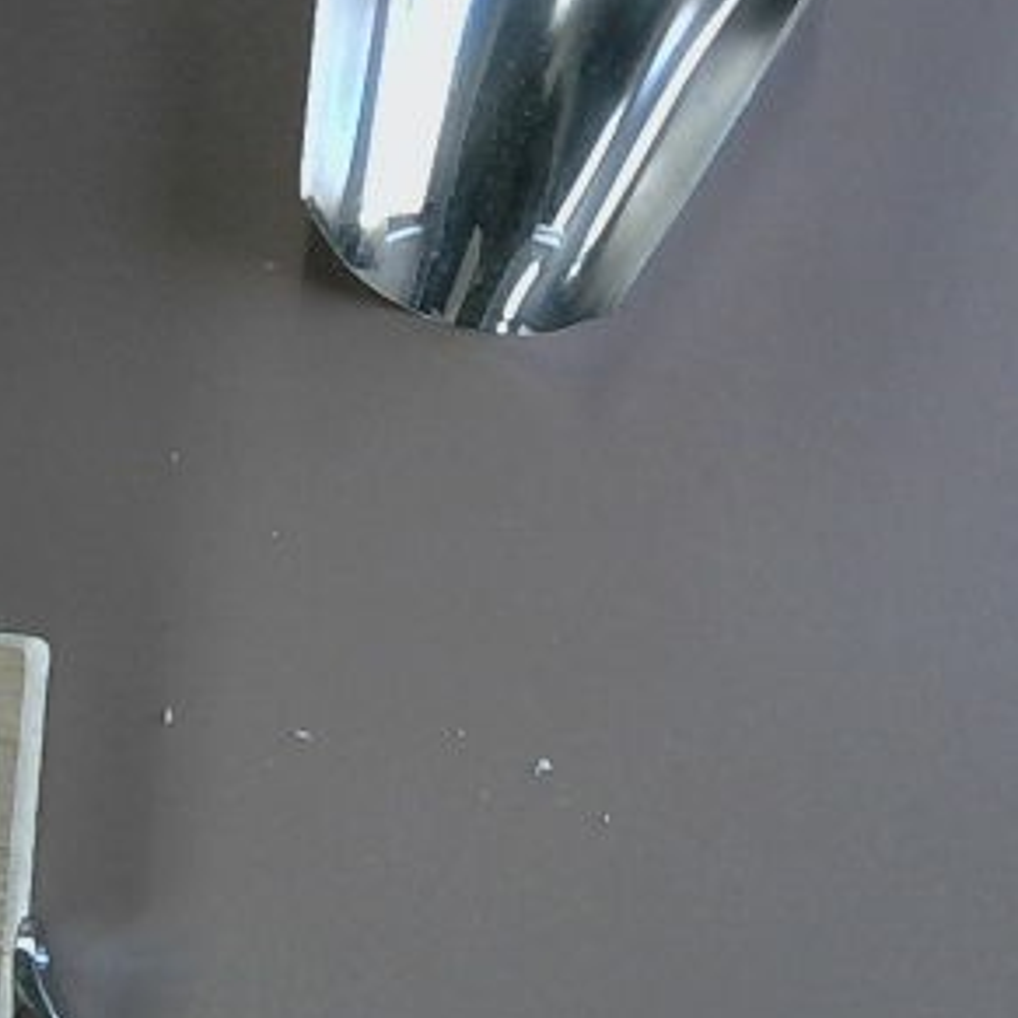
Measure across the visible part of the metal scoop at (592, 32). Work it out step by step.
Actual span ≈ 8.8 cm
Endpoints: (317, 7), (777, 49)
Span in pixels = √((777 − 317)² + (49 − 7)²) = 462 px
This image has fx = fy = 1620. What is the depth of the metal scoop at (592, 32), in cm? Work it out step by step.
Distance from the camera = focal length × actual span ÷ span in pixels = 1620 × 8.8 ÷ 462 = 30.9 cm
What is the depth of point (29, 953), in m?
0.342
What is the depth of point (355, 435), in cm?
34.2
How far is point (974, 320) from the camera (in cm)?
33.7
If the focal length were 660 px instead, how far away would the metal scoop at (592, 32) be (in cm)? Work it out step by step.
Distance from the camera = focal length × actual span ÷ span in pixels = 660 × 8.8 ÷ 462 = 12.6 cm
